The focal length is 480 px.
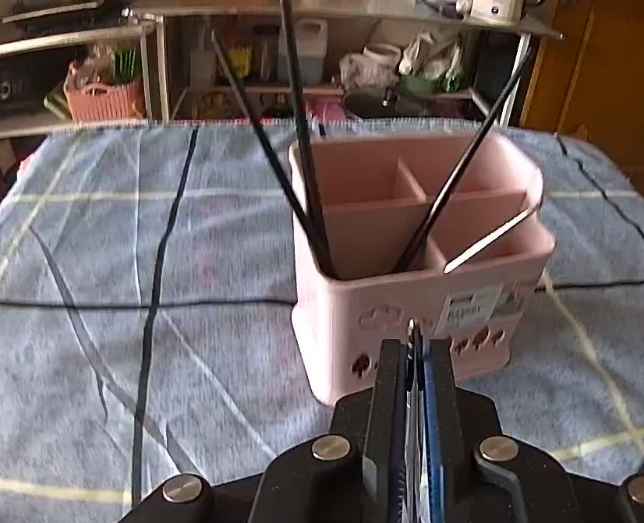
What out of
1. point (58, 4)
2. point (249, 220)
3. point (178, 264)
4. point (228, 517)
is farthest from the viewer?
point (58, 4)

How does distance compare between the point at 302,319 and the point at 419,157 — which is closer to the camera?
the point at 419,157

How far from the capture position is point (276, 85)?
4.941 ft

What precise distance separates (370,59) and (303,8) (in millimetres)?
417

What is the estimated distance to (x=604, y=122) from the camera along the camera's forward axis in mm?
1457

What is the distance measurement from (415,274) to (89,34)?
117.1 centimetres

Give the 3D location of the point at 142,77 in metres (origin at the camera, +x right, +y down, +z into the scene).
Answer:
(-0.507, -0.479, 1.172)

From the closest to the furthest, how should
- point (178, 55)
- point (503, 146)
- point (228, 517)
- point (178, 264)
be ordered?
point (228, 517), point (503, 146), point (178, 264), point (178, 55)

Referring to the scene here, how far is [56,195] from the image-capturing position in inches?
18.35

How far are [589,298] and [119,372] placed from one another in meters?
0.387

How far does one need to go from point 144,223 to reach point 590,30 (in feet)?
4.767

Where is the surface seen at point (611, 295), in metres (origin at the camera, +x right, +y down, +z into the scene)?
(0.261, 0.035, 0.380)

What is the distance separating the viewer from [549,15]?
1.194m

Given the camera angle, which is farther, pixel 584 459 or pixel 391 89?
pixel 391 89

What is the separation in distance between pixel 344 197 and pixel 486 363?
0.155 meters

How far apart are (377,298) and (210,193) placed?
0.923ft

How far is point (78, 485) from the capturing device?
24.7 cm

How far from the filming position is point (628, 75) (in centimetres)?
132.9

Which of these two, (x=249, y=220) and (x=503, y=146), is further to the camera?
(x=249, y=220)

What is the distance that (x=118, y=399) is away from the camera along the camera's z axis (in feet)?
0.973

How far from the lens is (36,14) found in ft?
3.247

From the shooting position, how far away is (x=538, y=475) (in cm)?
6.9

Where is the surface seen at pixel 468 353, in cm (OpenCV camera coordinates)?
(9.8, 6.4, 31.3)
